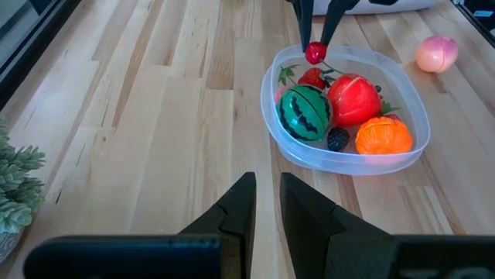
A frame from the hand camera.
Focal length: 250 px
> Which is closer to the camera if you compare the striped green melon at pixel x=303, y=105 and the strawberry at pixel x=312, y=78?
striped green melon
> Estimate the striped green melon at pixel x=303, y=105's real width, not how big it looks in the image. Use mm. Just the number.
54
